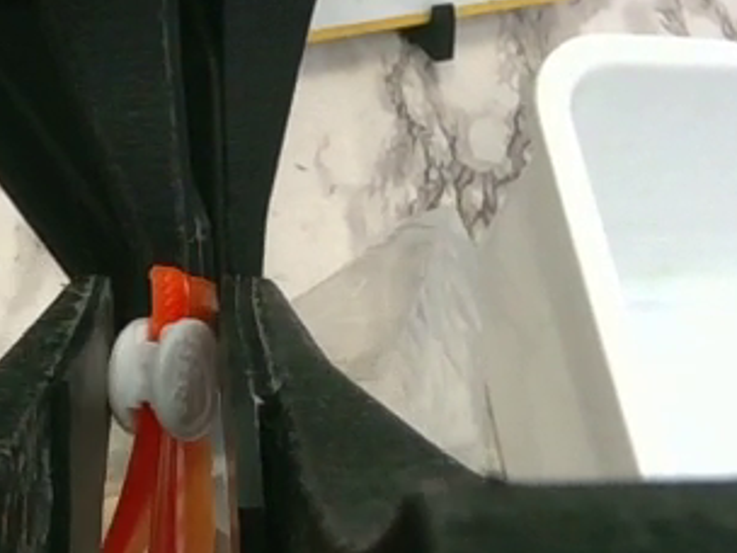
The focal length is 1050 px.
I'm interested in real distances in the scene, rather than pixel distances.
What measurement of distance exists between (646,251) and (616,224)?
3.6 centimetres

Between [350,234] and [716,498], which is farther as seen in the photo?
[350,234]

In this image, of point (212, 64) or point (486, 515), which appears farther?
point (212, 64)

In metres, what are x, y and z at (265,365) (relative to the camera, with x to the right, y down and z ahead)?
(-0.011, 0.009, 0.108)

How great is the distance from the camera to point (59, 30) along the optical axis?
0.410 feet

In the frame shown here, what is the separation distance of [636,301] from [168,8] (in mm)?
461

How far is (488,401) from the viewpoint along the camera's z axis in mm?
507

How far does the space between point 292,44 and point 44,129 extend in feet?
0.14

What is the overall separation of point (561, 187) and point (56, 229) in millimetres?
251

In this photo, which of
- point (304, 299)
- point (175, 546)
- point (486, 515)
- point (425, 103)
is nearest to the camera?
point (486, 515)

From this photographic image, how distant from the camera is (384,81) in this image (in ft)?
1.90

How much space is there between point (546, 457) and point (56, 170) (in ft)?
1.05

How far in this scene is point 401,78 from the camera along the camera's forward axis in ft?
1.91

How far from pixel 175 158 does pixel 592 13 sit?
559 mm

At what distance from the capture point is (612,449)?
0.37 metres

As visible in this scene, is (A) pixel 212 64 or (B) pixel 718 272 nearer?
(A) pixel 212 64

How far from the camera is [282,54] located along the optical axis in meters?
0.14

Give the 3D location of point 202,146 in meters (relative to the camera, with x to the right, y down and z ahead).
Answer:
(-0.024, -0.018, 0.146)

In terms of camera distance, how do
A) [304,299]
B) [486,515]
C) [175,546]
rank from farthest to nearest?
1. [304,299]
2. [175,546]
3. [486,515]

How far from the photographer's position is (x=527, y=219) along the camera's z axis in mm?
447

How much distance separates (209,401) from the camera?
0.469 feet

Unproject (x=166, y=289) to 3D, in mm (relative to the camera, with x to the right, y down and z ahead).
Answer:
(-28, 2, 143)

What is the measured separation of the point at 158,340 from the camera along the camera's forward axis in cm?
14.0
